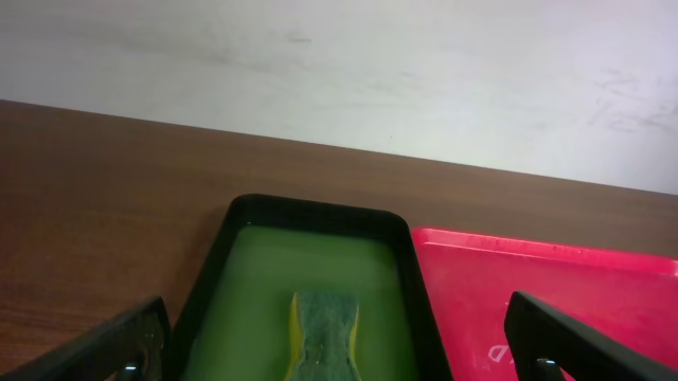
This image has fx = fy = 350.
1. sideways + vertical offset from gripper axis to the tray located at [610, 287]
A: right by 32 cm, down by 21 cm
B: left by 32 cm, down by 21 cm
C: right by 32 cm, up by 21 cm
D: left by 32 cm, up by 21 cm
A
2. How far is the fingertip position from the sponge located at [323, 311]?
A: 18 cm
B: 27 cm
A
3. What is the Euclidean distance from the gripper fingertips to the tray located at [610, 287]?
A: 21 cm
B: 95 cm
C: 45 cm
C
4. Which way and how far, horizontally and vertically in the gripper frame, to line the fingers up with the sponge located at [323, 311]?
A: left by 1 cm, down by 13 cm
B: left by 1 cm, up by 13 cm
A
